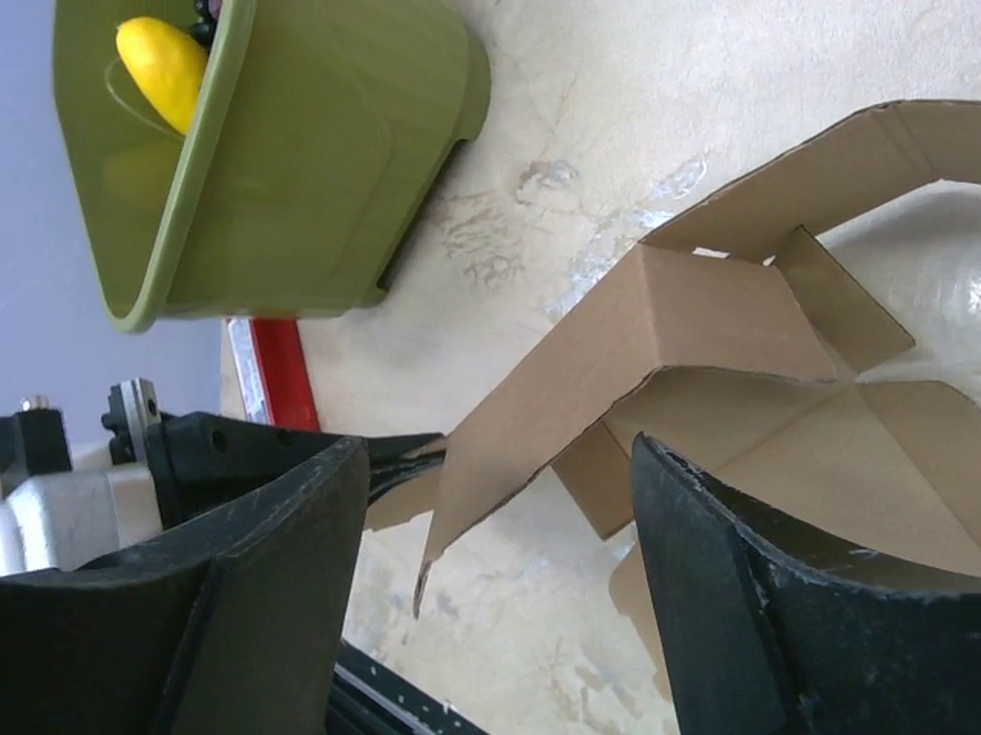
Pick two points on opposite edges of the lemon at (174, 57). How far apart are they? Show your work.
Physical span: about 6.2 cm
Opposite edges: (142, 91), (192, 40)
Span in the image = sqrt((192 - 142)^2 + (91 - 40)^2) = 71 px
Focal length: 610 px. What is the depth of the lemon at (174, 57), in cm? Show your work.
Distance from the camera = focal length * physical span / span in the image = 610 * 6.2 / 71 = 53.3 cm
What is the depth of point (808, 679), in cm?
6.4
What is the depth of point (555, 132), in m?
0.341
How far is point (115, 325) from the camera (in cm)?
36.5
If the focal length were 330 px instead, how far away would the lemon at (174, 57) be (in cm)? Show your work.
Distance from the camera = focal length * physical span / span in the image = 330 * 6.2 / 71 = 28.8 cm
